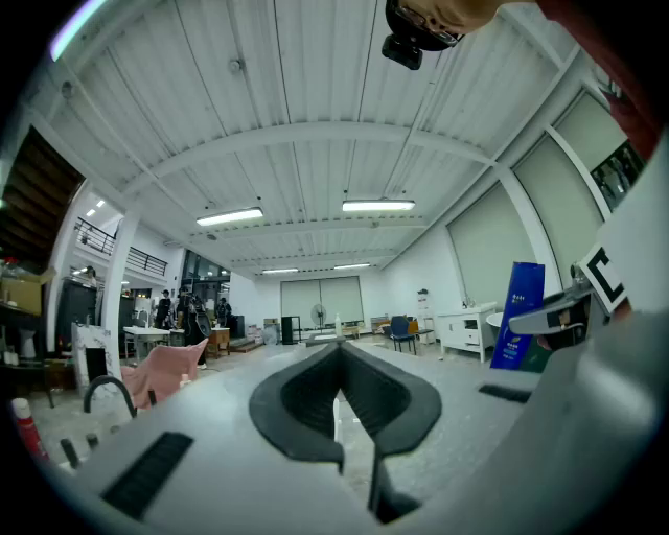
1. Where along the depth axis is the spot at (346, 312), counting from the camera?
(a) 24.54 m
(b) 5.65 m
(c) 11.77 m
b
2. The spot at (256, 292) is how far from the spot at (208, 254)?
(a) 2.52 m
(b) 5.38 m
a
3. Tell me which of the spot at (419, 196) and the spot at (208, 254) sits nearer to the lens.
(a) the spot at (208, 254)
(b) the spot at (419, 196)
b
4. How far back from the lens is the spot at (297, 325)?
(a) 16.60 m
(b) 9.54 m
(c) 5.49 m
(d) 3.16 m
c
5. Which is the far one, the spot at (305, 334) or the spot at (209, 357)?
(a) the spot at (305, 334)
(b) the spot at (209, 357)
a
